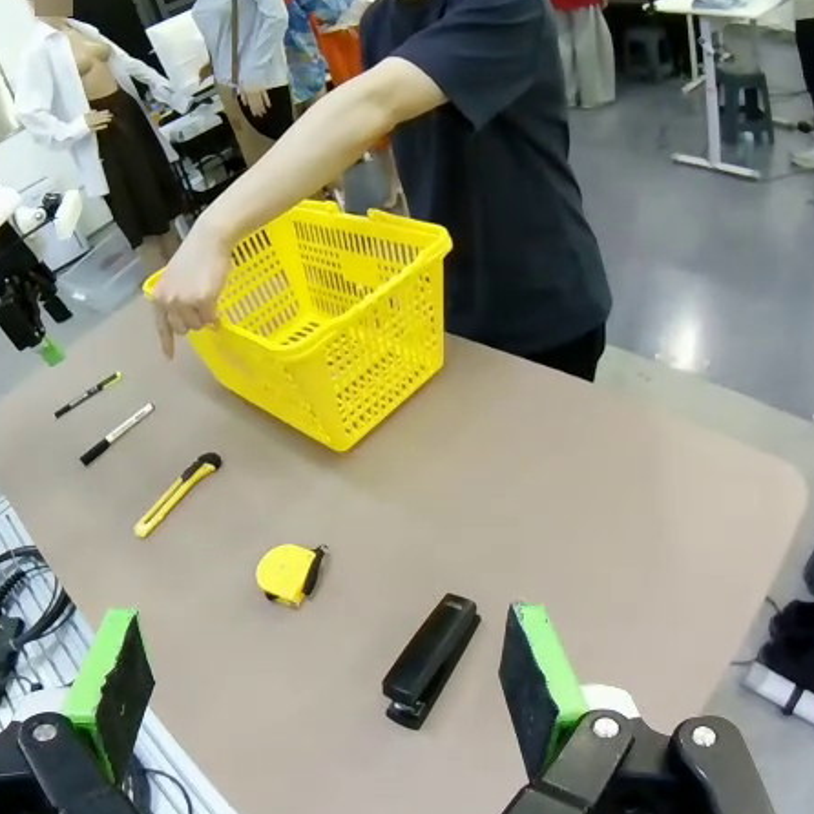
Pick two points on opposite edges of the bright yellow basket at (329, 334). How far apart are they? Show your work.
True span ≈ 28.2 cm
Opposite edges: (281, 418), (388, 214)
Span in pixels = √((388 - 281)² + (418 - 214)²) = 230 px
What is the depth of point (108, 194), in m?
2.370
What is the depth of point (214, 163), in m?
3.224
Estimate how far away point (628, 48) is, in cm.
397.1
